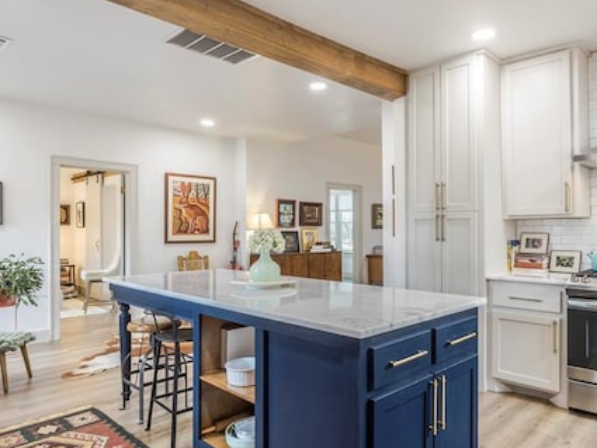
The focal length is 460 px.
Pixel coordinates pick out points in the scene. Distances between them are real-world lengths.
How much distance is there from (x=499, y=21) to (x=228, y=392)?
2.85 metres

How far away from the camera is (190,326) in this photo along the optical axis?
3152mm

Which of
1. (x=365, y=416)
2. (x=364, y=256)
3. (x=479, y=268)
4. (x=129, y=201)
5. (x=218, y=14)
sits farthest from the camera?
(x=364, y=256)

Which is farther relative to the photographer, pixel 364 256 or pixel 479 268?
pixel 364 256

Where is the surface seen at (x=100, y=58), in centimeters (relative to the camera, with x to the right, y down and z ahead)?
(-157, -134, 396)

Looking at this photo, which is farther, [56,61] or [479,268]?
[56,61]

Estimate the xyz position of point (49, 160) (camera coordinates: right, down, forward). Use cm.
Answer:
(-277, -71, 559)

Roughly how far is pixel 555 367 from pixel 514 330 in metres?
0.36

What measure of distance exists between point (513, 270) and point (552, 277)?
0.45 meters

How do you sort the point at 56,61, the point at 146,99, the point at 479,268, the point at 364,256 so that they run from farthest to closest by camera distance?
the point at 364,256 → the point at 146,99 → the point at 56,61 → the point at 479,268

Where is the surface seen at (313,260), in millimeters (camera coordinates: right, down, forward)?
(273, 590, 7380)

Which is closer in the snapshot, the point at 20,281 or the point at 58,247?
the point at 20,281

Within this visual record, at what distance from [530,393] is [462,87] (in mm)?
2392

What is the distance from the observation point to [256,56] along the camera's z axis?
3.84m

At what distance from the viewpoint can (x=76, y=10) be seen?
10.2 ft

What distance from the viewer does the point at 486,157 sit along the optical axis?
3390mm

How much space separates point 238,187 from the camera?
7191 millimetres

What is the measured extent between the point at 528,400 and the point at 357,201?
585 cm

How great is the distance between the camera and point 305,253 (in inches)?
287

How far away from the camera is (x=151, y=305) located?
2.91 metres

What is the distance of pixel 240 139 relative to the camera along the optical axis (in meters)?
7.11

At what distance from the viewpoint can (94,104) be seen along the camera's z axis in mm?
5436

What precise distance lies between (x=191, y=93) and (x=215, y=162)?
2.19 metres
